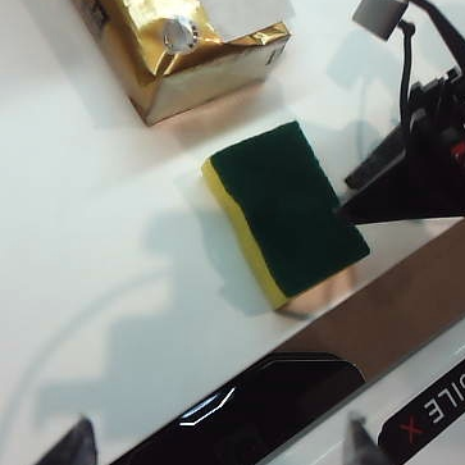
Input: Sweeping across the picture rightward, which of the logo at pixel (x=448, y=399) or the sponge gets touched last?
[1] the logo
[2] the sponge
Output: 1
Input: From the camera's view, which of the two is not the leftmost: the logo or the sponge?
[1] the sponge
[2] the logo
Output: 2
Input: Cropping away the half of the image with the tissue pack, which half would be kept, left or right?
[1] right
[2] left
Output: 1
Input: If the tissue pack gets towed away from the middle of the image, which side goes first, left or right?
[1] right
[2] left
Output: 2
